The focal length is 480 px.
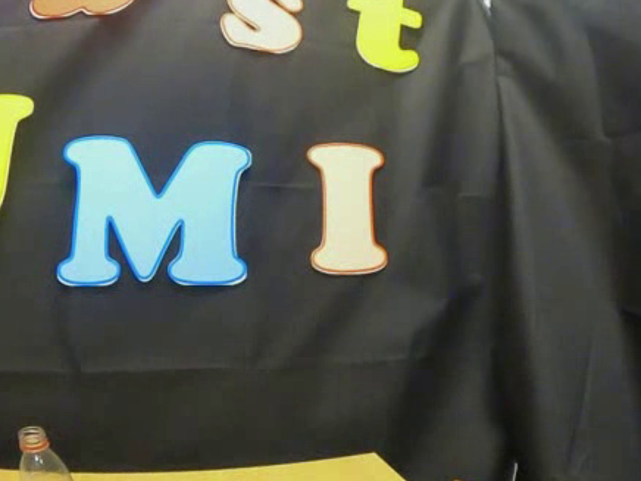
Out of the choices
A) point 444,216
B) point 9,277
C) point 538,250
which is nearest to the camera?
point 9,277

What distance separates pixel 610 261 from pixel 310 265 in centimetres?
58.3

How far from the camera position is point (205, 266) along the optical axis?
0.841 meters

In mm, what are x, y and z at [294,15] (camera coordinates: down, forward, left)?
(-598, 990, 58)

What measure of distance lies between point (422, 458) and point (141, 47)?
44.66 inches

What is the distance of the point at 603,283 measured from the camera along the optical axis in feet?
2.571

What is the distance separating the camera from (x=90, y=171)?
0.788 metres

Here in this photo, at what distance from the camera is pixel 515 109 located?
3.389 ft

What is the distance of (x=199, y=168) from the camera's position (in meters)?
0.862

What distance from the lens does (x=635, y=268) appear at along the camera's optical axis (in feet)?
2.385

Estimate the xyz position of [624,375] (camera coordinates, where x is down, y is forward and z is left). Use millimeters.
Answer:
(261, 703, -557)

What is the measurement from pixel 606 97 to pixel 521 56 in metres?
0.310

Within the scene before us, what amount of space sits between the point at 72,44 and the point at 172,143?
1.117 feet

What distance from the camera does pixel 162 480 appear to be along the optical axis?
2.094ft

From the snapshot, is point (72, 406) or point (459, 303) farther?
point (459, 303)

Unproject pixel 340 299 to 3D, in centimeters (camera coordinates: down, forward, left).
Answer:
(12.9, 92.0, -3.9)

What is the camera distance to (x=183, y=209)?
84.1cm

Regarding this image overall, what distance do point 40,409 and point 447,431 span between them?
81.6 centimetres

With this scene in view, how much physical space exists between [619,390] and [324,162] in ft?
2.497

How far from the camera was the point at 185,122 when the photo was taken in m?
0.866

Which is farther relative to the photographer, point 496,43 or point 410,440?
point 496,43

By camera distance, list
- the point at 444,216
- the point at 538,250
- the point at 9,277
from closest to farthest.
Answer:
the point at 9,277 → the point at 538,250 → the point at 444,216
